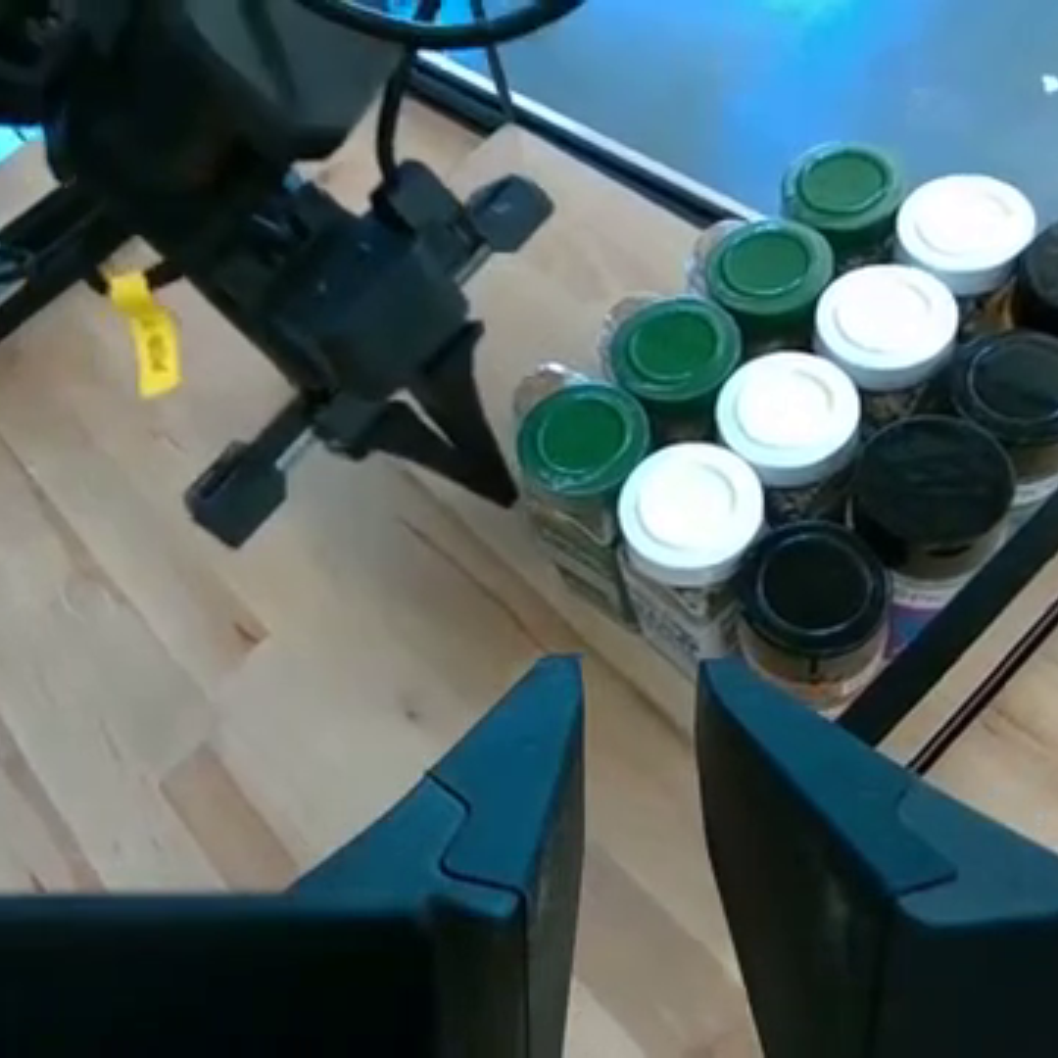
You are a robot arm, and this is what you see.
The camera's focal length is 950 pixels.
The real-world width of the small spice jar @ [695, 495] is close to 35 millimetres.
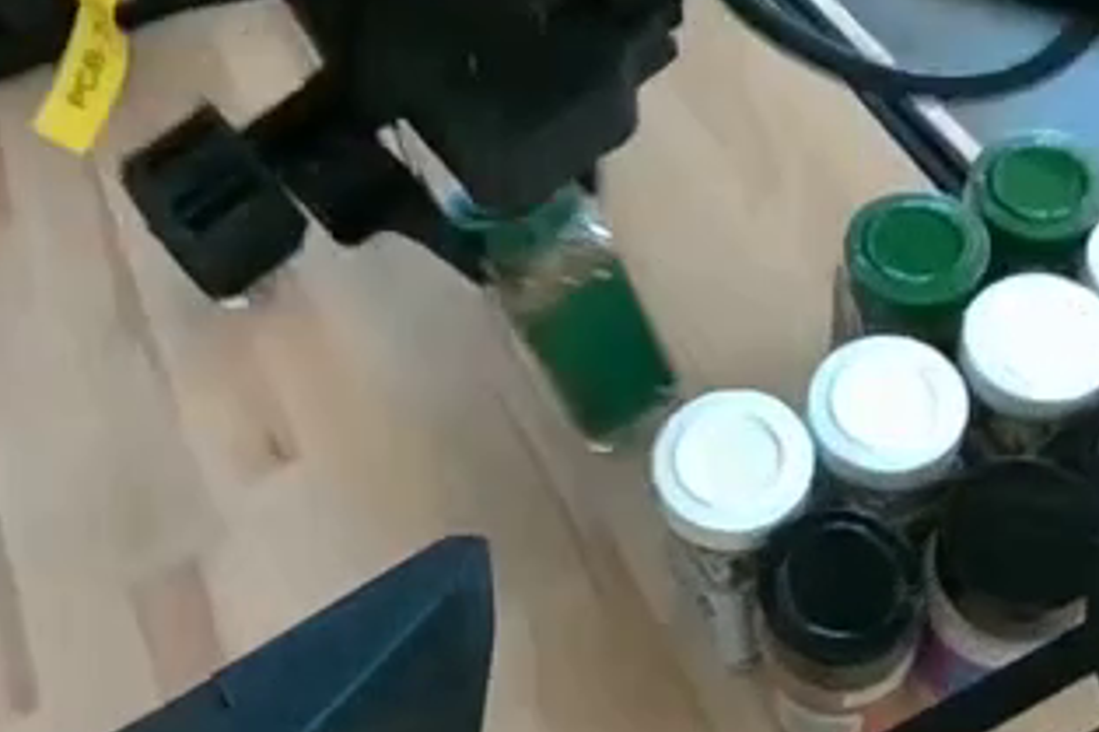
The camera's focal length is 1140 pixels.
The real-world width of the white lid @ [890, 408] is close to 44 millimetres.
